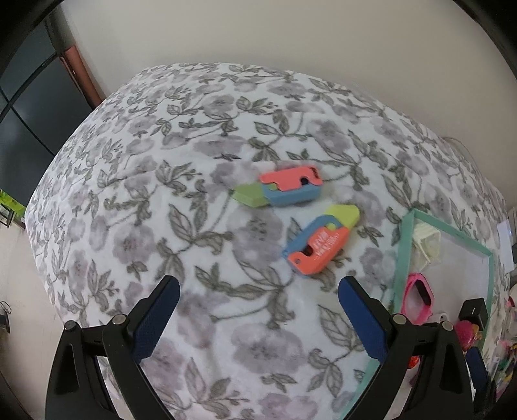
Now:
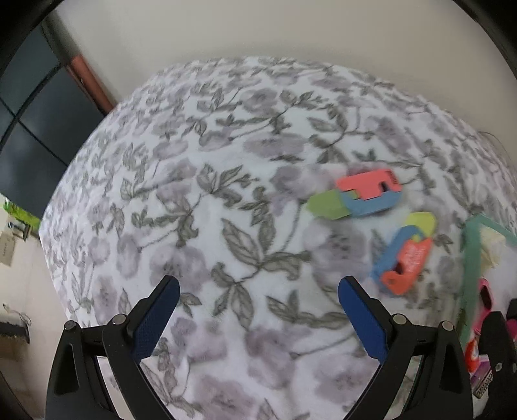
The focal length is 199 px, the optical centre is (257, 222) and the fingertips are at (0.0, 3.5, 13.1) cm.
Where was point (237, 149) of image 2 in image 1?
[189, 149]
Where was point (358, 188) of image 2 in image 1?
[278, 181]
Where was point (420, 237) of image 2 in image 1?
[335, 226]
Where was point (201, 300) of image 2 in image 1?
[147, 268]
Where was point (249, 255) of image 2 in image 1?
[185, 232]
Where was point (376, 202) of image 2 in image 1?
[294, 194]
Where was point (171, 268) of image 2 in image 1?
[129, 242]
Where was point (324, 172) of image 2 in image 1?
[254, 168]
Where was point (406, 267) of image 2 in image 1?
[314, 250]
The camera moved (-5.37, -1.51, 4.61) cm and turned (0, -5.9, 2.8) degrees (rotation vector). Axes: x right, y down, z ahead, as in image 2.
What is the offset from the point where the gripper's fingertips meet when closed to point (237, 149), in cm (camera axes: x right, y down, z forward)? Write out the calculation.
Match in image 1: (189, 149)
Lens distortion: too large to triangulate
Depth ≈ 23.6 cm
Right of the camera ≈ -2.5 cm
Down from the camera ≈ -9.0 cm
From the fingertips = (right, down, depth) − fingertips = (-2.5, -9.0, 23.6) − (0.0, 3.5, 13.1) = (-2.5, -12.5, 10.5) cm
Between the fingers? no
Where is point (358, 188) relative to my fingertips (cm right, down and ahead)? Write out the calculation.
Match in image 1: (278, 181)
Lens distortion: too large to triangulate
Depth ≈ 17.5 cm
Right of the camera ≈ 9.9 cm
Down from the camera ≈ -3.3 cm
From the fingertips = (right, down, depth) − fingertips = (9.9, -3.3, 17.5) − (0.0, 3.5, 13.1) = (9.9, -6.8, 4.4) cm
Between the fingers? no
